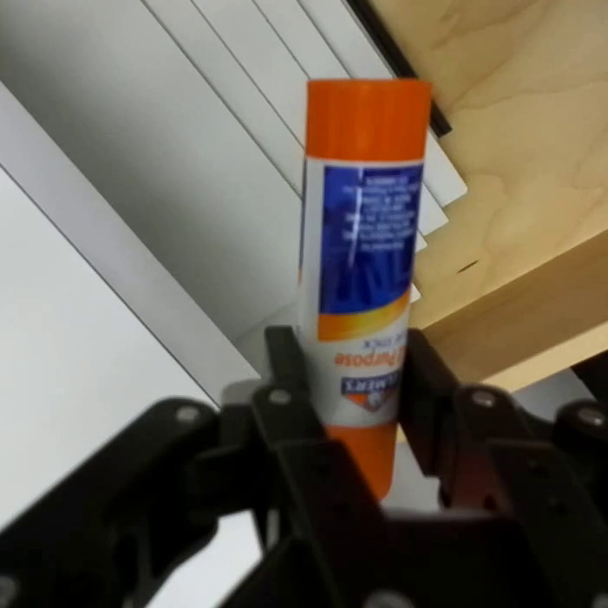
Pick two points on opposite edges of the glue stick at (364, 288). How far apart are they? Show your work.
Physical span ≈ 2.5 cm
Endpoints: (298, 286), (411, 291)
Apparent span = √((411 − 298)² + (291 − 286)²) = 113 px
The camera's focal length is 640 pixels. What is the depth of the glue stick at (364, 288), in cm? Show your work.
Depth = focal length × physical span / apparent span = 640 × 2.5 / 113 = 14.2 cm
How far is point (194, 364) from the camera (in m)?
0.26
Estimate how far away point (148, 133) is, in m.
0.35
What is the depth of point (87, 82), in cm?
34.1
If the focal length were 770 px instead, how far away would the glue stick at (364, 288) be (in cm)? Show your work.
Depth = focal length × physical span / apparent span = 770 × 2.5 / 113 = 17.0 cm
